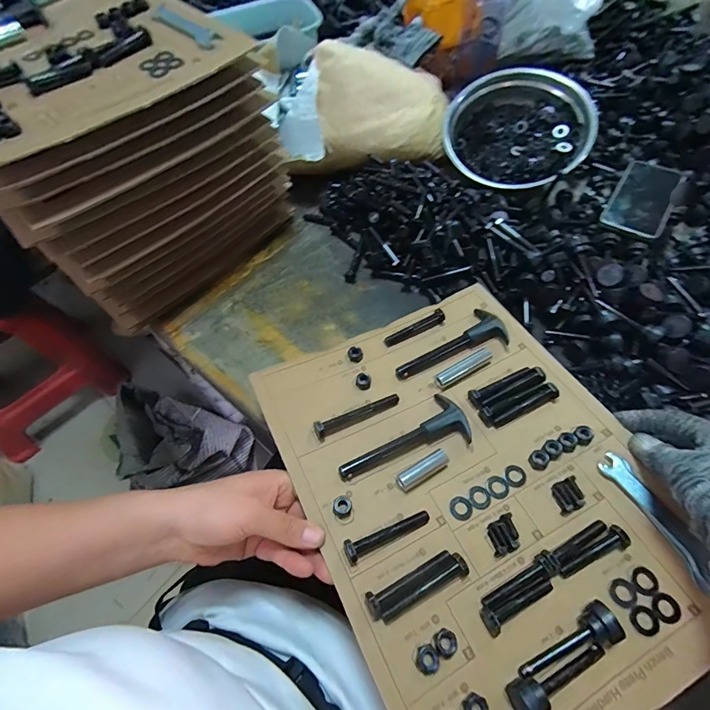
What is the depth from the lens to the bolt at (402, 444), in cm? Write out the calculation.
Edges: (338, 468), (471, 429)
Physical span across the line of sight ≈ 13.0 cm
Span in pixels = √((471 - 338)² + (468 - 429)²) = 139 px
Focal length ≈ 390 px
Depth = focal length × physical span / span in pixels = 390 × 13.0 / 139 = 36.5 cm
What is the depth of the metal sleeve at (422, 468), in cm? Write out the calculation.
Edges: (398, 486), (446, 454)
Physical span across the line of sight ≈ 5.3 cm
Span in pixels = √((446 - 398)² + (486 - 454)²) = 58 px
Depth = focal length × physical span / span in pixels = 390 × 5.3 / 58 = 35.6 cm
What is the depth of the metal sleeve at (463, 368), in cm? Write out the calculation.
Edges: (436, 384), (491, 352)
Physical span across the line of sight ≈ 6.8 cm
Span in pixels = √((491 - 436)² + (384 - 352)²) = 64 px
Depth = focal length × physical span / span in pixels = 390 × 6.8 / 64 = 41.4 cm
